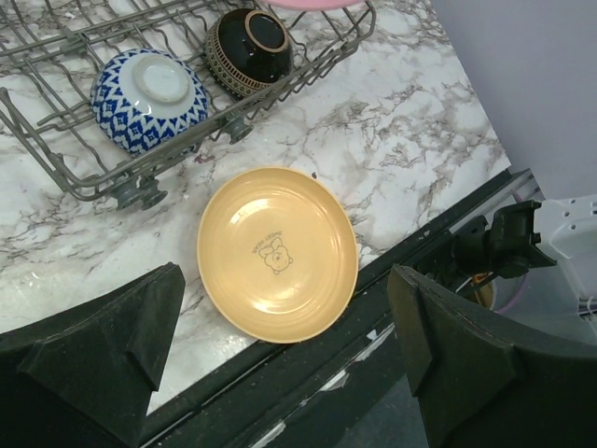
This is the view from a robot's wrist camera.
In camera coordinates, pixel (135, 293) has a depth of 10.9cm.
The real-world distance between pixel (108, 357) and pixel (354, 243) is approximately 38.4cm.
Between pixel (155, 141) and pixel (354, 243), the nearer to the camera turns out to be pixel (155, 141).
